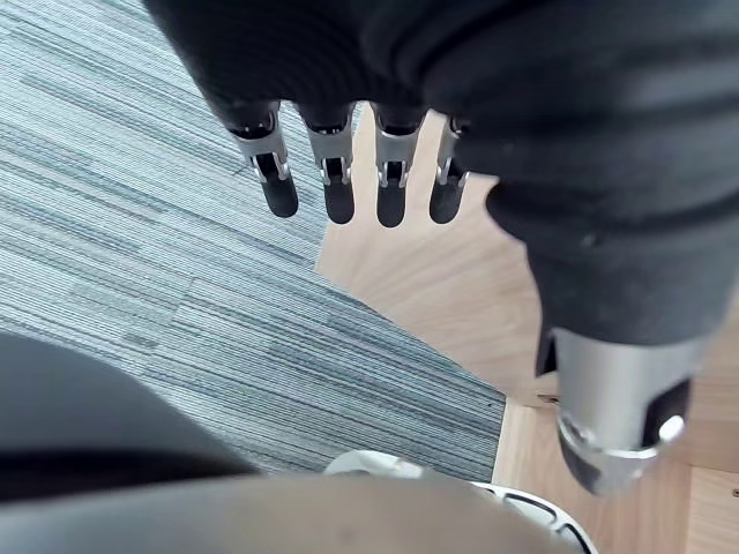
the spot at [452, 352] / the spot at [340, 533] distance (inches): 19.8
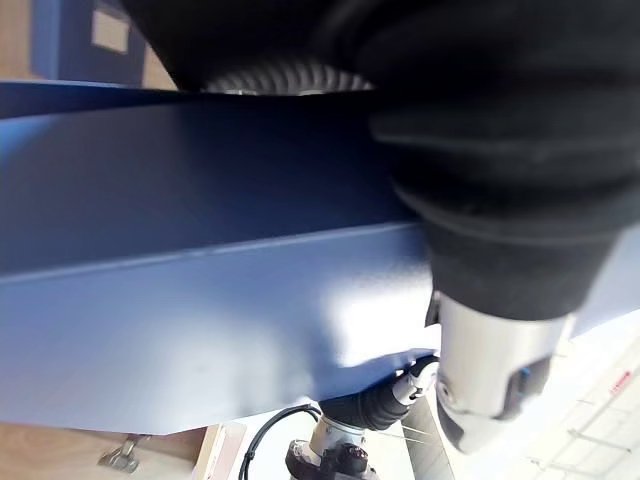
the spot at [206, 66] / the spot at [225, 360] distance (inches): 3.2
